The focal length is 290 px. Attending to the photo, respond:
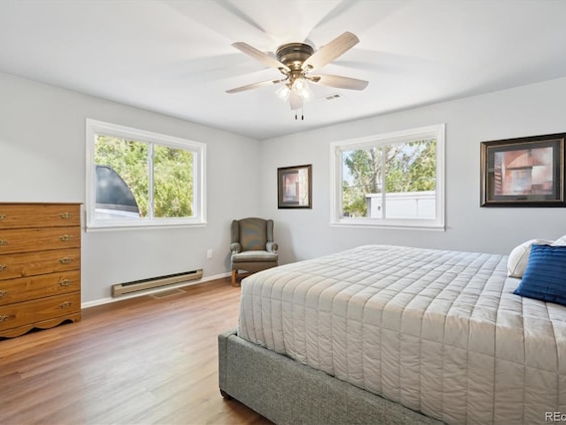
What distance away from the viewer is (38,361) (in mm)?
2229

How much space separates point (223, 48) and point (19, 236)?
248cm

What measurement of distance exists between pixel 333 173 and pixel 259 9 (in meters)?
2.93

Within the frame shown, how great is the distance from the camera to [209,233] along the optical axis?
4754 millimetres

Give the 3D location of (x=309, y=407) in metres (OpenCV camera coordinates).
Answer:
(0.13, 0.94, 1.38)

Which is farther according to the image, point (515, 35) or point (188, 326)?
point (188, 326)

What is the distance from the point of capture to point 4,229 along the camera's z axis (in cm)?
260

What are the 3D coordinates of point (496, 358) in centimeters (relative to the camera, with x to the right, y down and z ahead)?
(74, 51, 98)

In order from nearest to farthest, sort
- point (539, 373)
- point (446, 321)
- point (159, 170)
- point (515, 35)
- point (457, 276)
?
point (539, 373)
point (446, 321)
point (457, 276)
point (515, 35)
point (159, 170)

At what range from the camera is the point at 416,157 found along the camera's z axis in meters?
3.91

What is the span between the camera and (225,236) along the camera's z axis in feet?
16.4

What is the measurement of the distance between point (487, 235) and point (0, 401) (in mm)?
4423

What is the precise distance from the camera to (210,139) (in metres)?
4.75

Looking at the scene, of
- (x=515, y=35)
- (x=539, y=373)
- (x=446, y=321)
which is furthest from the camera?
(x=515, y=35)

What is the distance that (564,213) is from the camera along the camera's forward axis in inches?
112

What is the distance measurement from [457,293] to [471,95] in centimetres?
293

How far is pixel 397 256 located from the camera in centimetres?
247

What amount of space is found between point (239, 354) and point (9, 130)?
10.5 feet

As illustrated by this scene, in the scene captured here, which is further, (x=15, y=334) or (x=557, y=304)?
(x=15, y=334)

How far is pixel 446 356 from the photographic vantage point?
106 centimetres

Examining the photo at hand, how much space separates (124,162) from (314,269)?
3203 mm

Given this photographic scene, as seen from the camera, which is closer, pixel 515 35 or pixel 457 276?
pixel 457 276

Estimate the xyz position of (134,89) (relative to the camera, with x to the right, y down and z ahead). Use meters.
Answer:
(-1.65, -1.36, 3.24)
